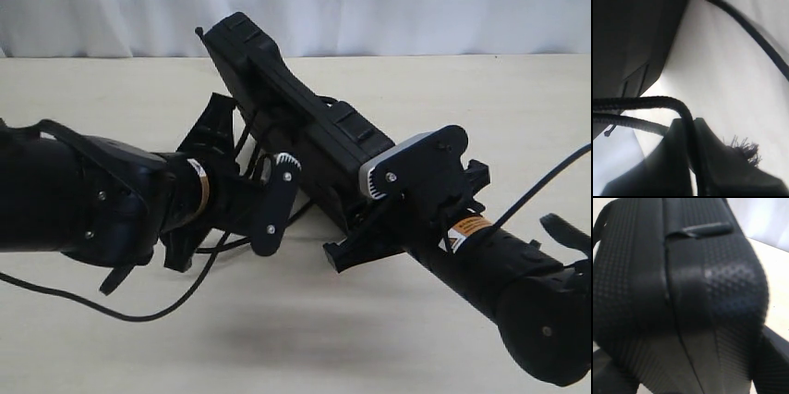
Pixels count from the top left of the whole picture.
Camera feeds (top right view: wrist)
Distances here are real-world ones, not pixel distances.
The estimated distance from the point at (728, 168) to the point at (766, 100) is 16cm.
From the viewpoint of this photo, the point at (760, 61) is 20cm away.
A straight line from the point at (760, 61) to the point at (788, 128) would be 7cm long.
